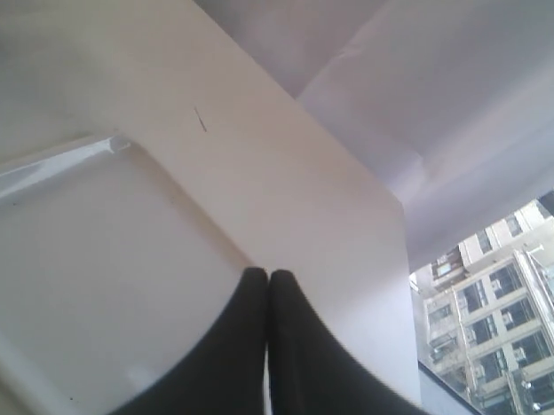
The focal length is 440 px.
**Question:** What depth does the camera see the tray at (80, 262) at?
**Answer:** 29.0cm

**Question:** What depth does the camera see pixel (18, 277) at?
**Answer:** 25.9cm

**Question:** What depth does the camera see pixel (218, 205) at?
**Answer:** 42.3cm

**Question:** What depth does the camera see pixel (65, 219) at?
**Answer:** 30.3cm

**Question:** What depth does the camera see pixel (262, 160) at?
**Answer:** 53.4cm

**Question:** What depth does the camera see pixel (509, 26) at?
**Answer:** 59.7cm

